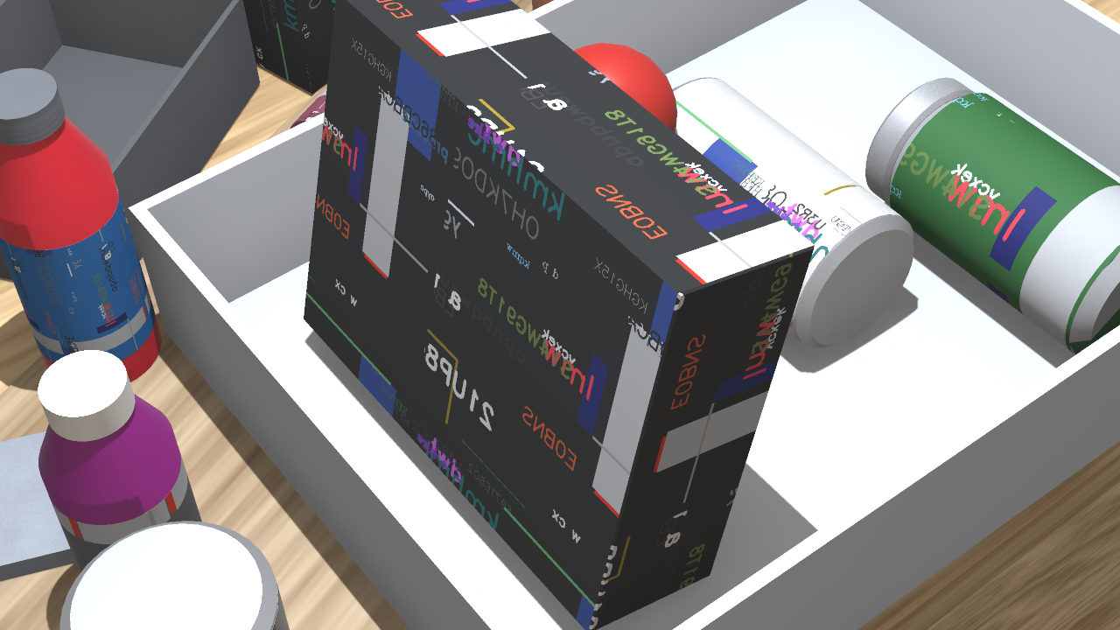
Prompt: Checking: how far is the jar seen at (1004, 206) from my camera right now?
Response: Roughly 0.725 m.

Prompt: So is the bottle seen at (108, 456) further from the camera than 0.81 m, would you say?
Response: No.

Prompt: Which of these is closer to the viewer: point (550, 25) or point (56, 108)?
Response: Point (56, 108).

